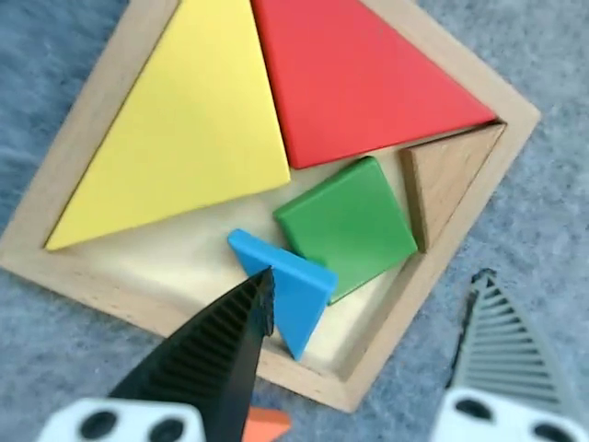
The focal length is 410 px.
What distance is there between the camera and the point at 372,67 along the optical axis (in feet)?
0.398

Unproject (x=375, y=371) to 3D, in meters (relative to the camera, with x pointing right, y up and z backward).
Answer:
(0.028, -0.053, -0.147)

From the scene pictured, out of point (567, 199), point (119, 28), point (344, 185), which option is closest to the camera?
point (119, 28)

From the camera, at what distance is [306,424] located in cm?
15.3

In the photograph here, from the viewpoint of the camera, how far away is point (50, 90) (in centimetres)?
11.2

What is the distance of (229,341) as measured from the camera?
98 mm

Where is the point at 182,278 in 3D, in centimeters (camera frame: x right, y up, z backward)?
(-3.5, -1.8, -12.9)

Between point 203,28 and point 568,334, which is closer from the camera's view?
point 203,28

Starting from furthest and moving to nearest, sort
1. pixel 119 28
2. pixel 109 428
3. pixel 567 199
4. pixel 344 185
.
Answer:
pixel 567 199 → pixel 344 185 → pixel 119 28 → pixel 109 428

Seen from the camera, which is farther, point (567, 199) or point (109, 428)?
point (567, 199)

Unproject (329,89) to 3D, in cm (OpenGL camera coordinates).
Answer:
(1.0, 3.8, -11.9)

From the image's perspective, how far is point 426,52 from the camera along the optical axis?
0.410 ft

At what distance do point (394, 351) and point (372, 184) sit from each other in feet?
0.221

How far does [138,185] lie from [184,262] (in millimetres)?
29

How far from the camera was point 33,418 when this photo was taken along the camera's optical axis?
0.421ft

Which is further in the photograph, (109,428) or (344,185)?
(344,185)

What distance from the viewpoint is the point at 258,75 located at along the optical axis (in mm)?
114

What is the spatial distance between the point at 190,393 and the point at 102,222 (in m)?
0.055

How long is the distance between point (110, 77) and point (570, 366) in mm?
206

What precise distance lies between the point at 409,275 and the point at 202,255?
7.0 centimetres

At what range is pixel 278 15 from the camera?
112 mm

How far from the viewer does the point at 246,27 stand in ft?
0.364

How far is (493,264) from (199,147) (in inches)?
4.62
